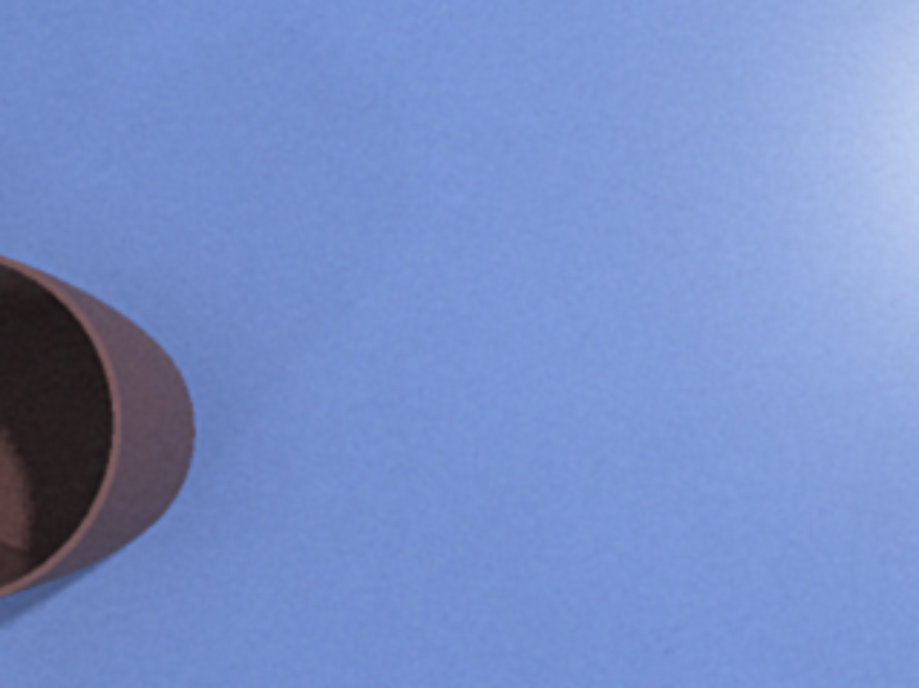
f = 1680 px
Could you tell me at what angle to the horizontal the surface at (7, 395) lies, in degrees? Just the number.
0
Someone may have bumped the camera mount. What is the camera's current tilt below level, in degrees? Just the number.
86
